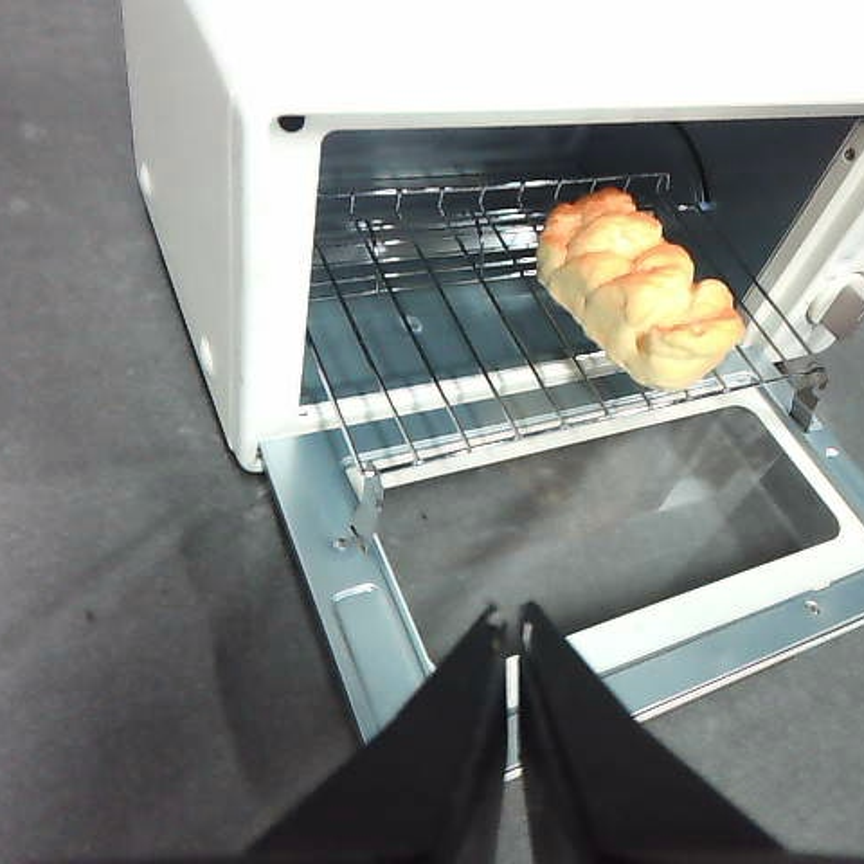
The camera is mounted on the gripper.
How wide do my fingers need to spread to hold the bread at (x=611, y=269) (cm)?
5.6 cm
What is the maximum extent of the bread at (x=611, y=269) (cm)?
10.8 cm
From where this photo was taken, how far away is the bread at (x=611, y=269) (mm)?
365 mm
